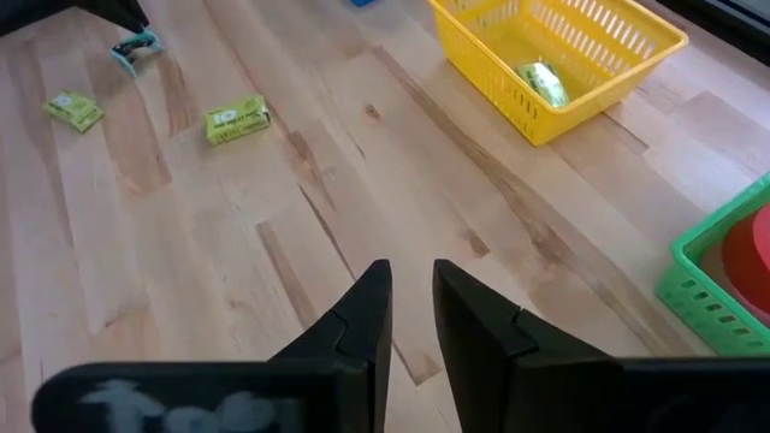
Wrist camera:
If the image were mistakenly rotated 180 degrees, which side of centre would the yellow basket located at column 603, row 40 land on, right or left?
Left.
In a right-to-left scan of the image, is the small green box located at column 234, row 120 met after or before the midpoint?
After.
